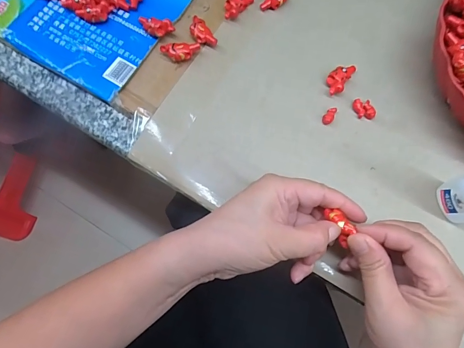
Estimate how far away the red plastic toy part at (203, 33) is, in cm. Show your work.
Edge pixels: (193, 16), (214, 47)
Physical size ≈ 3.8 cm
Apparent size = sqrt((214 - 193)^2 + (47 - 16)^2) = 37 px
Focal length ≈ 330 px
Distance = focal length * physical size / apparent size = 330 * 3.8 / 37 = 33.9 cm
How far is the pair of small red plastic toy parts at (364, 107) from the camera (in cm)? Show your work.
Edge pixels: (352, 108), (375, 108)
Physical size ≈ 2.1 cm
Apparent size = 375 - 352 = 23 px
Distance = focal length * physical size / apparent size = 330 * 2.1 / 23 = 30.1 cm
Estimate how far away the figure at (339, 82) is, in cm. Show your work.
Edge pixels: (350, 65), (331, 95)
Physical size ≈ 3.5 cm
Apparent size = sqrt((350 - 331)^2 + (95 - 65)^2) = 36 px
Distance = focal length * physical size / apparent size = 330 * 3.5 / 36 = 32.1 cm
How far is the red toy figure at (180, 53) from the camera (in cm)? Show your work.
Edge pixels: (159, 49), (200, 49)
Physical size ≈ 4.0 cm
Apparent size = 200 - 159 = 41 px
Distance = focal length * physical size / apparent size = 330 * 4.0 / 41 = 32.2 cm
